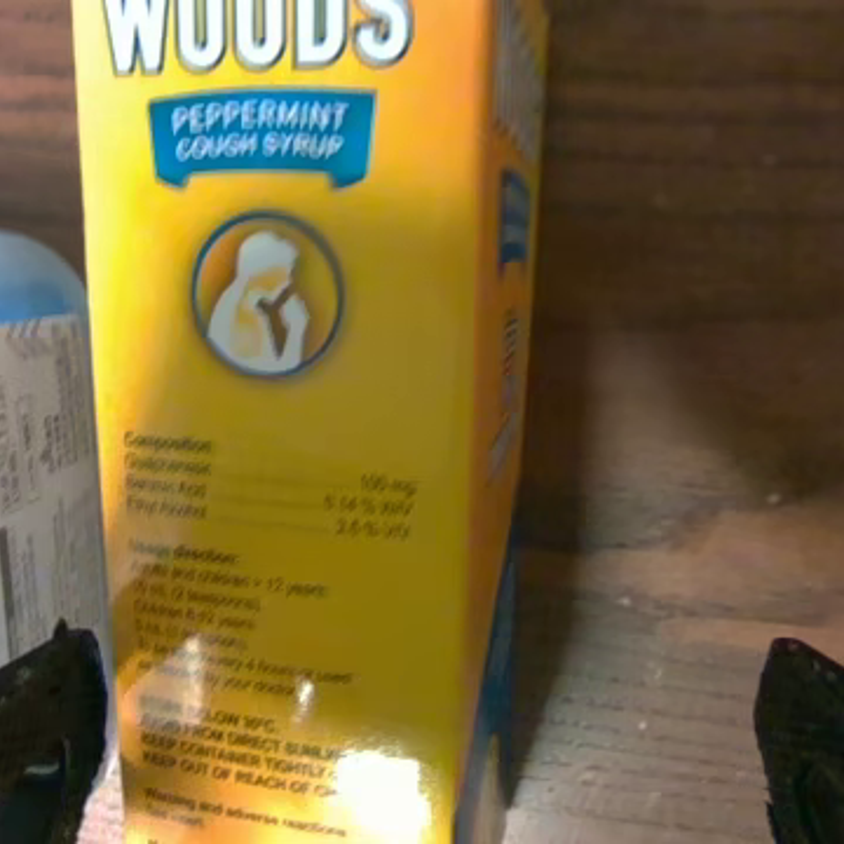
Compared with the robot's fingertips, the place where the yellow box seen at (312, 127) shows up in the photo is higher.
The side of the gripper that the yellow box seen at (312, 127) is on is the left.
